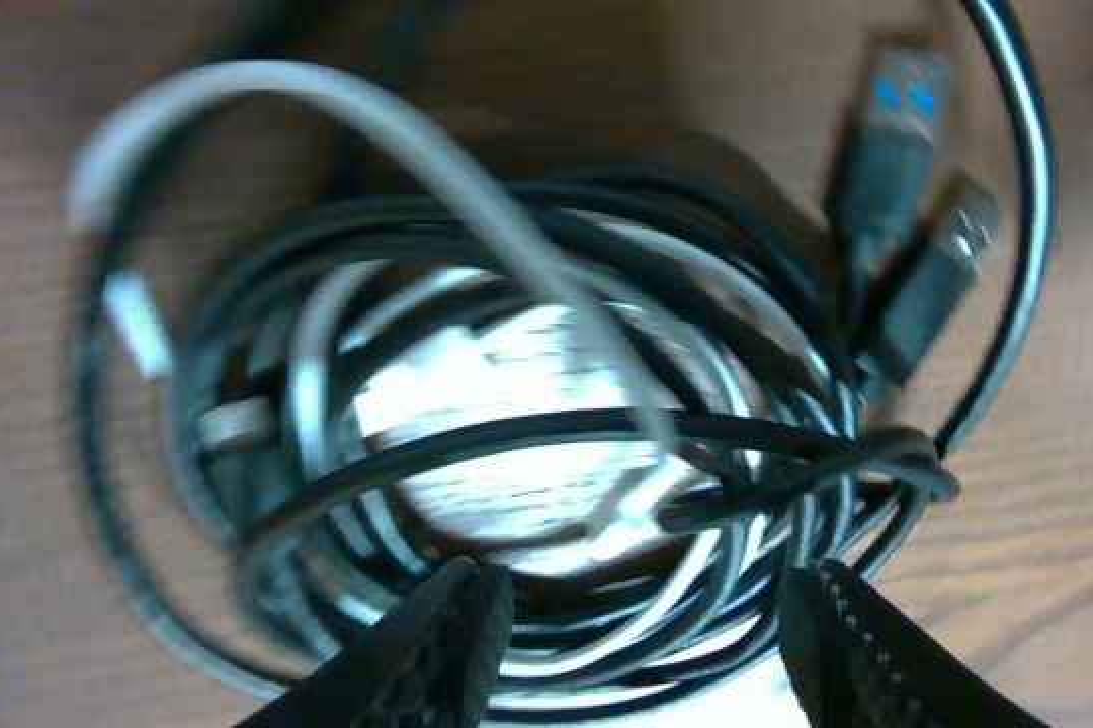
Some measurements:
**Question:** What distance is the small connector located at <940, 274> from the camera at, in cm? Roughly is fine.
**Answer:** 13 cm

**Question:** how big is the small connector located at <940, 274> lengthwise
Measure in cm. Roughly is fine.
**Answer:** 4 cm

